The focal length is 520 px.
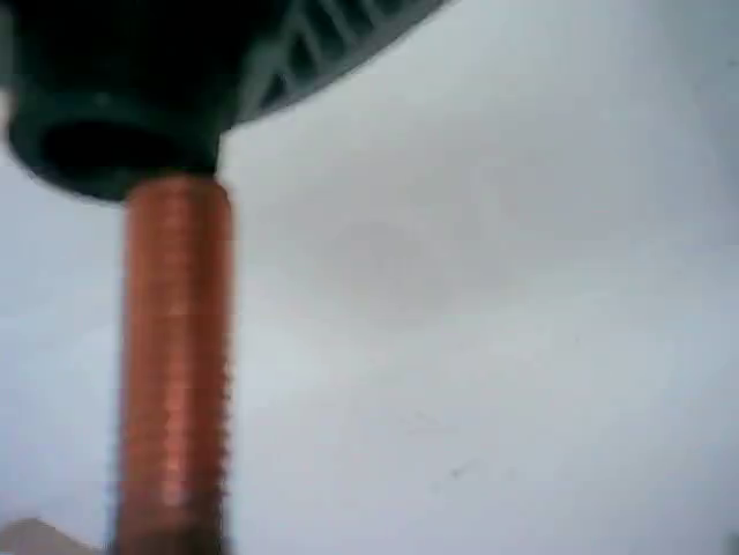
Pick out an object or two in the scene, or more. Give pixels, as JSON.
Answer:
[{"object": "black sleeve", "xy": [110, 133]}]

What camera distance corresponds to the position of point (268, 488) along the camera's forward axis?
23.3cm
